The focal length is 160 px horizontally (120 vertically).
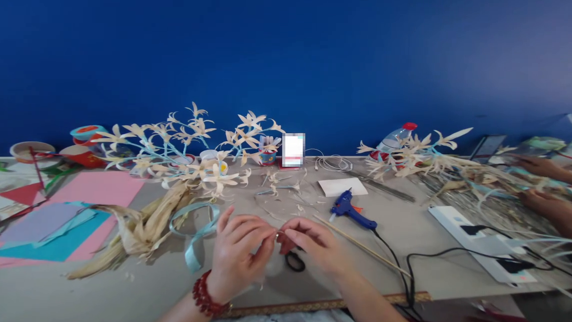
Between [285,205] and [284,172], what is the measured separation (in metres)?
0.154

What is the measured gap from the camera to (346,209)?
446mm

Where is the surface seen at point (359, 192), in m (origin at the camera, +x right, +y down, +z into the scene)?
(0.226, 0.127, 0.519)

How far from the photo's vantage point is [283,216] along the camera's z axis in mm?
428

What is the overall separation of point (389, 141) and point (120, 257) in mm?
822

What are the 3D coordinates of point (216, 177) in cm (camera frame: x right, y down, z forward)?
(-10.7, 3.2, 23.3)

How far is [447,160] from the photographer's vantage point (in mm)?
398

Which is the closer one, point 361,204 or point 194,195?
point 194,195

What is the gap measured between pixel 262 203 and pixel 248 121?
0.299 meters

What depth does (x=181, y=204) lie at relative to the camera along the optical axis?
0.412 metres

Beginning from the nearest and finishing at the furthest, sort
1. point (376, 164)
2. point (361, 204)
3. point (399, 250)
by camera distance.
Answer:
point (399, 250), point (361, 204), point (376, 164)

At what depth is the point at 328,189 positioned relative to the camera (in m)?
0.508

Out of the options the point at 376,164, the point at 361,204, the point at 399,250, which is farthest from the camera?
the point at 376,164

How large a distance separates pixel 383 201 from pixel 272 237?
411mm

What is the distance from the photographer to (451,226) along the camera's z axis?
0.450 meters

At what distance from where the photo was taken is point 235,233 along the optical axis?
0.761 ft

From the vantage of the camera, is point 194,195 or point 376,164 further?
point 376,164

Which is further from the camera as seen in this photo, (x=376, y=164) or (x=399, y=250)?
(x=376, y=164)

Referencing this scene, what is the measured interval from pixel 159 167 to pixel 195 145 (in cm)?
20.6

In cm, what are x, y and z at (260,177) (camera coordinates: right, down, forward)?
(-8.6, 7.3, 52.6)

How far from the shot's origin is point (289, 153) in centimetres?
52.7

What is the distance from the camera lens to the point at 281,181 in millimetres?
517

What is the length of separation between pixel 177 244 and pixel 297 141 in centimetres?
47.2
